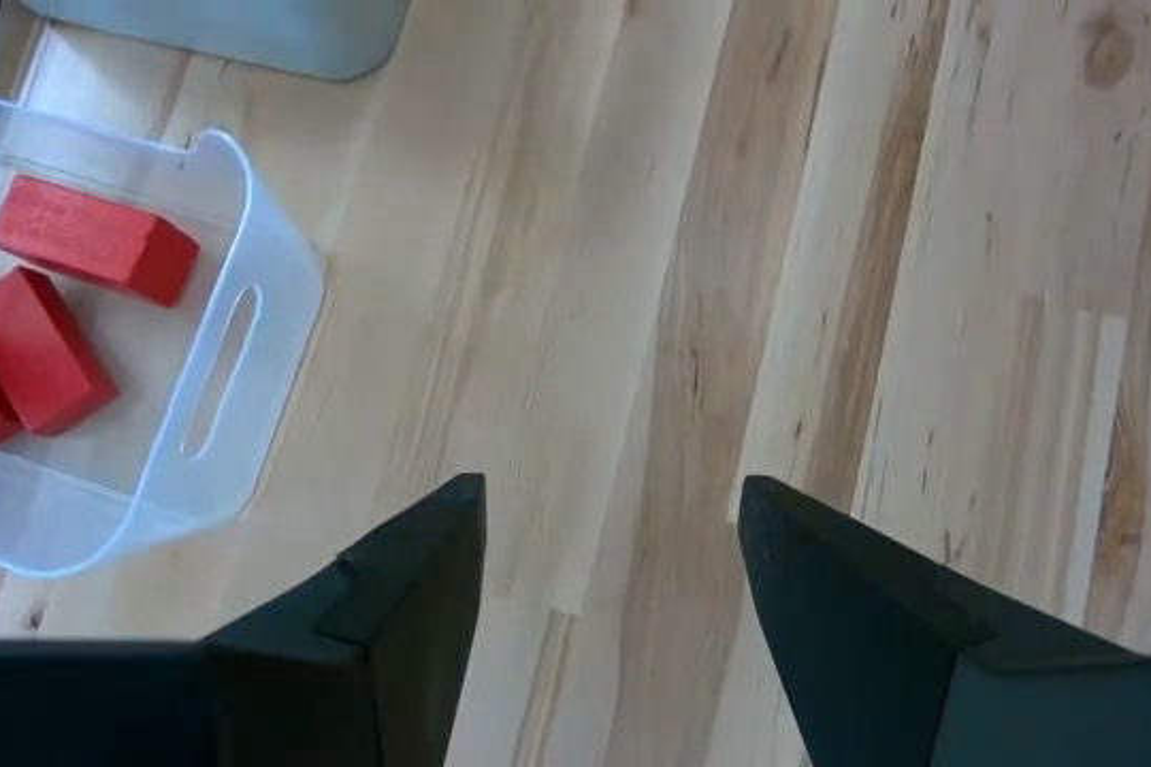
Prompt: How wide is the red bar at (77, 233), so I know how far to open the claw?
Response: 3.1 cm.

Prompt: How far away from the viewer does the red block at (39, 354) sit?
Response: 26.3 cm.

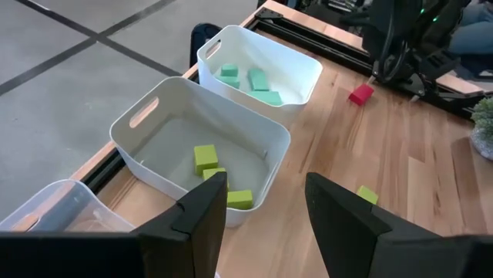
Prompt: How wide is the yellow-green block at (204, 151), so I know how far to open the claw?
Response: 3.2 cm.

Prompt: How far away from the viewer does the yellow-green block at (204, 151) sit?
Response: 35.2 cm.

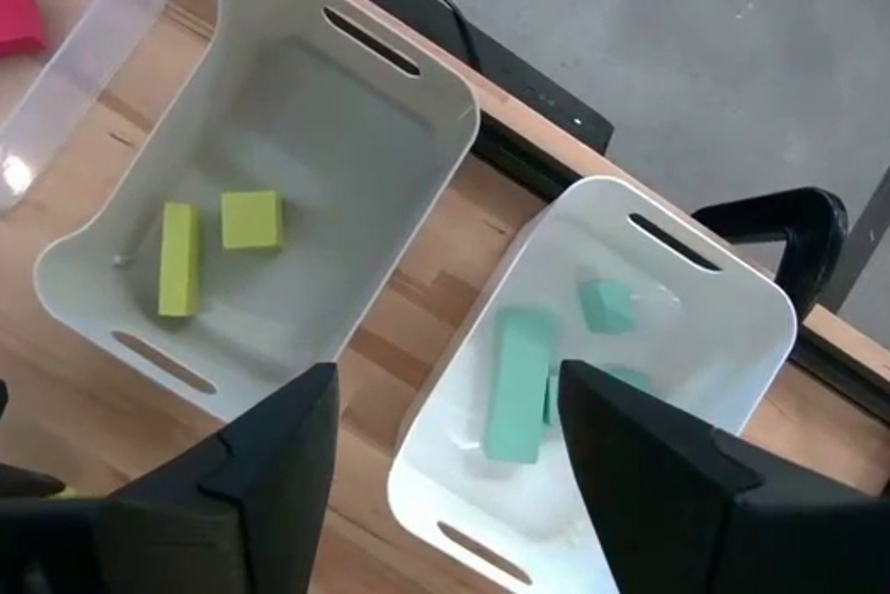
Prompt: How wide is the small teal block at (603, 293), so I know how far to open the claw?
Response: 3.1 cm.

Prompt: How far away from the viewer does the yellow-green block at (251, 222) sit?
Response: 30.8 cm.

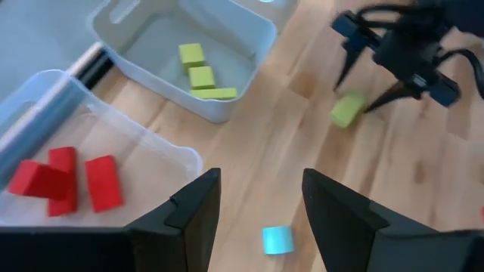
Prompt: How far away from the viewer does the red block at (101, 173) sit?
Response: 28.0 cm.

